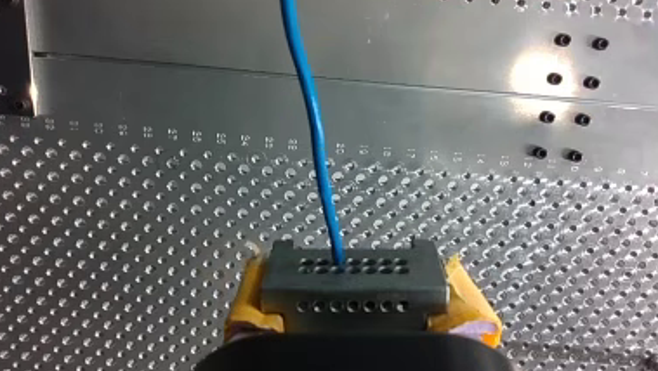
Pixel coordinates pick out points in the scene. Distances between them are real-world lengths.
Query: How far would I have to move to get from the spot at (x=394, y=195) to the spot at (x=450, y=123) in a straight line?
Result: 7.6 cm
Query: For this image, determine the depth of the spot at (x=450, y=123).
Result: 43.3 cm
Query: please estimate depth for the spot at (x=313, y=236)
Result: 46.4 cm
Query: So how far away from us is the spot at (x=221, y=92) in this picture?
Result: 43.1 cm
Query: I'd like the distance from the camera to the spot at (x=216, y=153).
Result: 44.5 cm
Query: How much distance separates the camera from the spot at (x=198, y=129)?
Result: 44.0 cm
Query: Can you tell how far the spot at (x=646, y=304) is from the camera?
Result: 47.4 cm
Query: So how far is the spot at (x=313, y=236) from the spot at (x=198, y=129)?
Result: 13.4 cm
